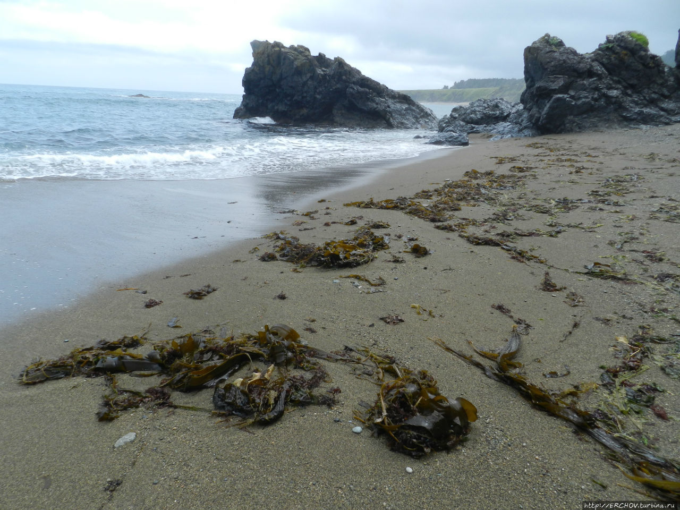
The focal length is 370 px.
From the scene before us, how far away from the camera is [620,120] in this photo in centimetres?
1333

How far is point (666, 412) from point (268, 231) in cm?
391

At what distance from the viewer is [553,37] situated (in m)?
15.3

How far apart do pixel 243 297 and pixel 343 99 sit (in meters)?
29.6

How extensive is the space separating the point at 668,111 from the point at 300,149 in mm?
13196

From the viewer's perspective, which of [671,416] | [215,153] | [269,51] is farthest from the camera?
[269,51]

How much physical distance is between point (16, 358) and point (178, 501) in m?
1.62

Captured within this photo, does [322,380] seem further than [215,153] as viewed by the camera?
No

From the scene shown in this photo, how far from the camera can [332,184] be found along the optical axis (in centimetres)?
754

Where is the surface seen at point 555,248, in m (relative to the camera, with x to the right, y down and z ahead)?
(2.13, -0.07, 3.68)

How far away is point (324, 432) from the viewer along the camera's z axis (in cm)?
168

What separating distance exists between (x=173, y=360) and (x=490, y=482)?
68.3 inches

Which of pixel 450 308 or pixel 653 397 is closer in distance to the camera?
pixel 653 397

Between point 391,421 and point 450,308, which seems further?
point 450,308

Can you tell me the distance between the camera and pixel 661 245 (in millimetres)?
3463

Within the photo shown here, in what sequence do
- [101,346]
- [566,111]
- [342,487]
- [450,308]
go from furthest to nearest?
[566,111]
[450,308]
[101,346]
[342,487]

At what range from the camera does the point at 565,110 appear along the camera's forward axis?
13.8 meters

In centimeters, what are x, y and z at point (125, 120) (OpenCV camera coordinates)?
(-1104, -689, 1916)

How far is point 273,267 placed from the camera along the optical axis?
3.54m

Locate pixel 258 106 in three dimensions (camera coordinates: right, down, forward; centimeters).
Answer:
(-706, -1285, 3228)

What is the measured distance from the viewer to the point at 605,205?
4805 millimetres

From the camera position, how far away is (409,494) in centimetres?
139

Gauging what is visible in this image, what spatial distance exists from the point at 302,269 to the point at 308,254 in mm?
227
